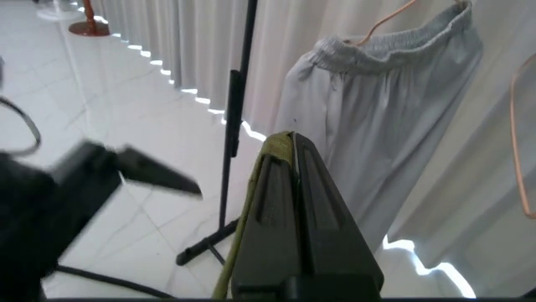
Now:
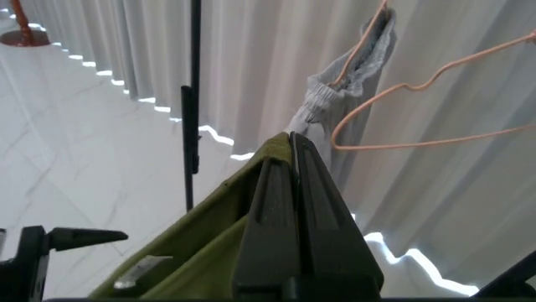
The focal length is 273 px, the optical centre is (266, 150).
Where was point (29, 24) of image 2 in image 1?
[94, 17]
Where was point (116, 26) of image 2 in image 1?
[170, 20]
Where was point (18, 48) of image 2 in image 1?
[83, 37]
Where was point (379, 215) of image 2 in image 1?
[411, 223]
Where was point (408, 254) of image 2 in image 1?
[439, 267]
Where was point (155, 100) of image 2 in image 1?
[197, 91]
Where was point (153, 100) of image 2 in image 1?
[195, 91]
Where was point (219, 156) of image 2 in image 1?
[254, 149]
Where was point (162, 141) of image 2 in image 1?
[201, 130]
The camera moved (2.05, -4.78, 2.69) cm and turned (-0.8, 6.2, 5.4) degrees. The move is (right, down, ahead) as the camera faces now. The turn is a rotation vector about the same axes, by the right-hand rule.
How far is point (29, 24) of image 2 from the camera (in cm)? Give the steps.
Match in image 1: (94, 17)
Lens distortion: small
With the camera's turn undone = (94, 17) rotated by (0.8, -6.2, -5.4) degrees = (35, 21)
Shift in x = 35 - 29 = 6 px, too small to triangulate
Depth: about 230.1 cm
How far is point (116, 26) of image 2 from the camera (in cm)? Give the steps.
Match in image 1: (170, 20)
Lens distortion: small
With the camera's turn undone = (170, 20) rotated by (0.8, -6.2, -5.4) degrees = (122, 20)
Shift in x = 122 - 116 = 6 px, too small to triangulate
Depth: about 161.9 cm
